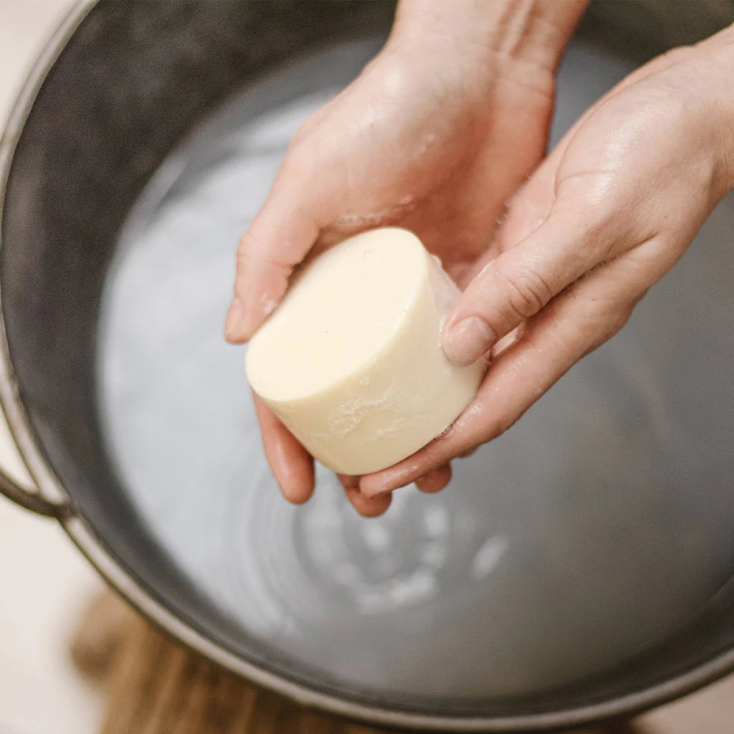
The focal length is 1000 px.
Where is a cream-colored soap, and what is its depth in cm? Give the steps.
Pixel: (363, 355)
Endpoints: (338, 471), (389, 226)
Size in pixels = sqrt((389 - 338)^2 + (471 - 226)^2) = 250 px
True size: about 7.0 cm
Distance from the camera = focal length * true size / size in pixels = 1000 * 7.0 / 250 = 28.0 cm
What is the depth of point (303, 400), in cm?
27.1
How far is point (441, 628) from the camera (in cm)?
35.8
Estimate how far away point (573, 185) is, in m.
0.284
